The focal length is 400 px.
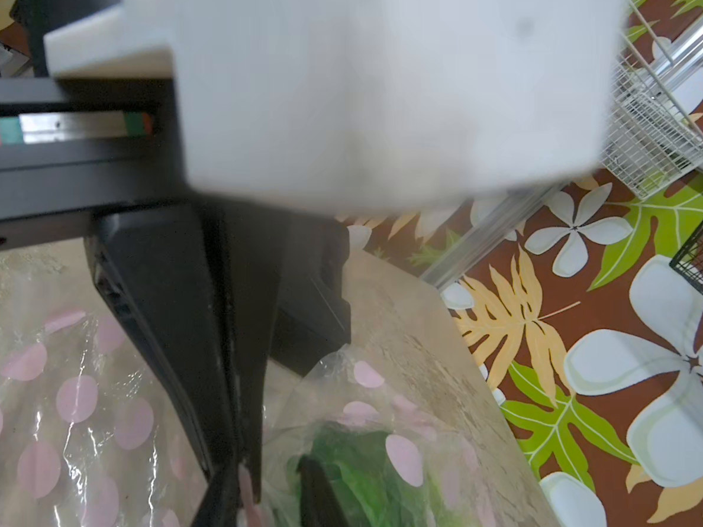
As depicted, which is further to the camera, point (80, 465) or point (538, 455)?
point (538, 455)

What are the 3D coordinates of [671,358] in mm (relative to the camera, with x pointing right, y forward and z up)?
(380, 588, -109)

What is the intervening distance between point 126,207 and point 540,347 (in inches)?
28.48

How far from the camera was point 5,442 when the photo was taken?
7.79 inches

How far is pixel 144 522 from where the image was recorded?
8.97 inches

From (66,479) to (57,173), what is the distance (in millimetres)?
230

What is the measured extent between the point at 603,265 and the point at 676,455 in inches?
9.46

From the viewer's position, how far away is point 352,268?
0.648m

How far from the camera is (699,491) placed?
1.739ft

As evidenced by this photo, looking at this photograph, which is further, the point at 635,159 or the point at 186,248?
the point at 635,159

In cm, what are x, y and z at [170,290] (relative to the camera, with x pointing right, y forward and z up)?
(-4.0, 8.1, -0.6)

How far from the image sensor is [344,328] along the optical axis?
1.315 feet

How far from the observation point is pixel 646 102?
2.170ft

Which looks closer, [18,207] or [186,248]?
[18,207]

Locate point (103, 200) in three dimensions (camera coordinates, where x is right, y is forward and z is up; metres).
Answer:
(-0.049, 0.071, 0.012)

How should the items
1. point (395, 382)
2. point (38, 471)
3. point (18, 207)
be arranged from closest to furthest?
point (18, 207) → point (38, 471) → point (395, 382)

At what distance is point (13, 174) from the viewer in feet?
0.202

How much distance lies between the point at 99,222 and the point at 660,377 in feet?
2.235

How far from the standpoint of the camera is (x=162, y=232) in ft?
0.256

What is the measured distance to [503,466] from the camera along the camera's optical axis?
56.4cm

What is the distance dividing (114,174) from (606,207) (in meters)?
0.762

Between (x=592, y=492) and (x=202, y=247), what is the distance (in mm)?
669

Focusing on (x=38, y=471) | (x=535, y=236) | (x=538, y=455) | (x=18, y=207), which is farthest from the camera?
(x=535, y=236)
